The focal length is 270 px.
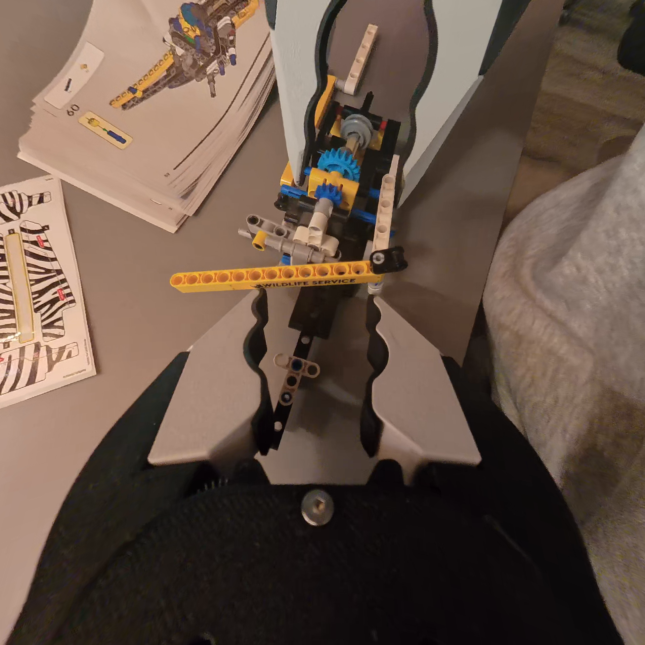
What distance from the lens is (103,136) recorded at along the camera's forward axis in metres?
0.19

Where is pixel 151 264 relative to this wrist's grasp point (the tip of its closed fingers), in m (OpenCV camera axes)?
(-0.110, -0.023, 0.021)

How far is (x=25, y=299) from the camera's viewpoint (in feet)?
0.54

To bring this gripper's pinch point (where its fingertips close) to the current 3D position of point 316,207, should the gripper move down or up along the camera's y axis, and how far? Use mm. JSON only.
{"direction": "up", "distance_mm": 41}

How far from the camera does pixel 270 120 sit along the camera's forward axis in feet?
0.67

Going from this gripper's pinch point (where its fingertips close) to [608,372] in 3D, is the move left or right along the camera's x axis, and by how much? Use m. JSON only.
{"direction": "right", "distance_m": 0.137}

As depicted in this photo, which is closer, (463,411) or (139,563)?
(139,563)

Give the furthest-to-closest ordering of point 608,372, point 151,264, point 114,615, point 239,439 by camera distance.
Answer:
1. point 151,264
2. point 608,372
3. point 239,439
4. point 114,615

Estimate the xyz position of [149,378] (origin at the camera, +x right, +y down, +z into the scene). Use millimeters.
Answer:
(-101, 33, 158)

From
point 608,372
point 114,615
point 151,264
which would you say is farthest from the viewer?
point 151,264

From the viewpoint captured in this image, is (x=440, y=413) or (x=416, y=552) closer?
(x=416, y=552)

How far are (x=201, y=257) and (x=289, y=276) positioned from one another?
82 mm

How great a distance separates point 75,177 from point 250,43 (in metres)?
0.15

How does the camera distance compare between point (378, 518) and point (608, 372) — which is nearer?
point (378, 518)

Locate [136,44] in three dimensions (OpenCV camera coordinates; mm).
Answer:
(-135, -202, 196)

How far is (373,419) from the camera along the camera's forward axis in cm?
7.5

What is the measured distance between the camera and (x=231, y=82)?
0.639 feet

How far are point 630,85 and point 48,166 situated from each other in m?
2.10

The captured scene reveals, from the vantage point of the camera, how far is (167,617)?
0.04 metres

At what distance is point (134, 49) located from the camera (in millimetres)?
197

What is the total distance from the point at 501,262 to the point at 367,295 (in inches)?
3.66

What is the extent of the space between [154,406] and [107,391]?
0.372ft

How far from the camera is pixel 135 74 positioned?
7.77 inches

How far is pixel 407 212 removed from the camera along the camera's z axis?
0.628 feet

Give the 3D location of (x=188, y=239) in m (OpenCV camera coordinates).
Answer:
(-0.088, -0.055, 0.179)

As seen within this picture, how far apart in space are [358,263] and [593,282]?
0.13 m

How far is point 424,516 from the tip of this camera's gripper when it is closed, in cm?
11.6
